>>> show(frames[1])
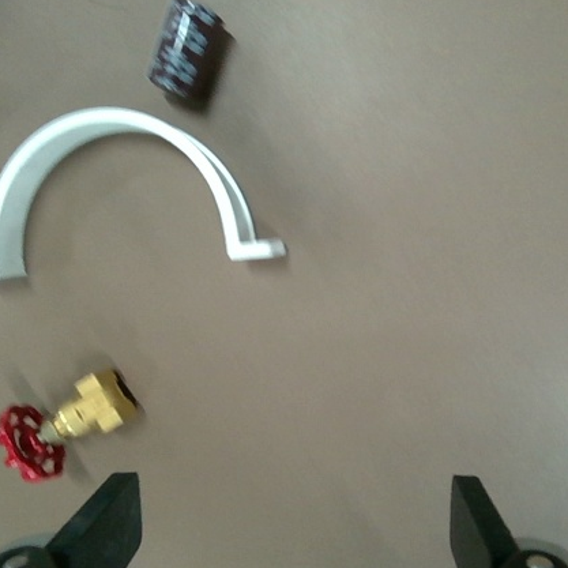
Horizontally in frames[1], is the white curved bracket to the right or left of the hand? left
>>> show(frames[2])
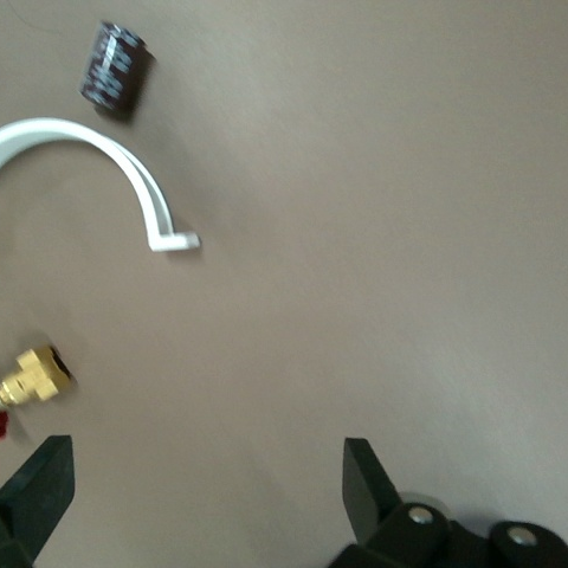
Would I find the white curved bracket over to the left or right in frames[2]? left
